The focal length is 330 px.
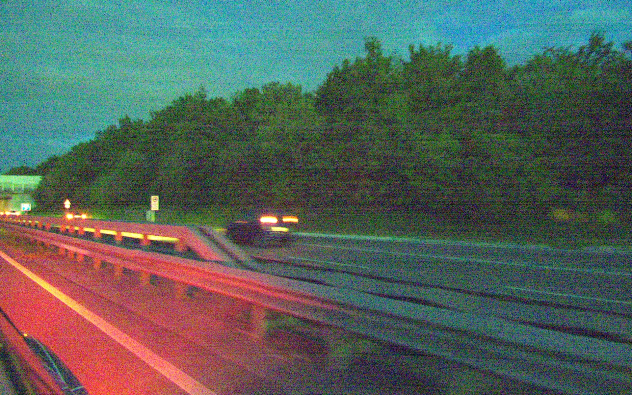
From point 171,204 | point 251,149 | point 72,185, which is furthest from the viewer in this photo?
point 72,185

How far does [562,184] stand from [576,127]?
397 centimetres

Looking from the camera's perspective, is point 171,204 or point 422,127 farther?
point 171,204

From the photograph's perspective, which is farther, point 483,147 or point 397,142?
point 397,142

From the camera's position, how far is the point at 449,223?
63.8ft

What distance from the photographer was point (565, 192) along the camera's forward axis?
17.7 metres

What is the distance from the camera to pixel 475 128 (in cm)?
2435

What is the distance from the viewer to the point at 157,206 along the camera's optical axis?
125 feet

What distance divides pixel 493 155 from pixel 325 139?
42.7 ft

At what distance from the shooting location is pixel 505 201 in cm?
1698

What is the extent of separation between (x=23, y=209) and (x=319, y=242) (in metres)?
87.5

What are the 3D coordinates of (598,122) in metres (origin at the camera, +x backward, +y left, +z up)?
(-18.95, -16.60, 4.15)

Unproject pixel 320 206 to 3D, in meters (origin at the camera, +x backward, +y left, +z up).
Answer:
(-25.59, -0.74, -0.76)

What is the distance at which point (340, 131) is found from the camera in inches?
1037

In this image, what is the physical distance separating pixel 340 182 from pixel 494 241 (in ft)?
39.7

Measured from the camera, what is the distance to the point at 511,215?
18.7 metres

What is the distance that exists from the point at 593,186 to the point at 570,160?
14.3ft

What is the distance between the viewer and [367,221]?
22.2m

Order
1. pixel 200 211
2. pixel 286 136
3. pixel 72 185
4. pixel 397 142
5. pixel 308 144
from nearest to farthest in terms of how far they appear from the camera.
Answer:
pixel 397 142 → pixel 308 144 → pixel 286 136 → pixel 200 211 → pixel 72 185

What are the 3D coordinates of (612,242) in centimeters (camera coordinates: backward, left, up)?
(-1542, -1416, -211)

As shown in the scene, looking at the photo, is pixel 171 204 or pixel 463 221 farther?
pixel 171 204

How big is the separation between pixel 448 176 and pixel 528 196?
4.27 metres

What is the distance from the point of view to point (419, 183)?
1997cm
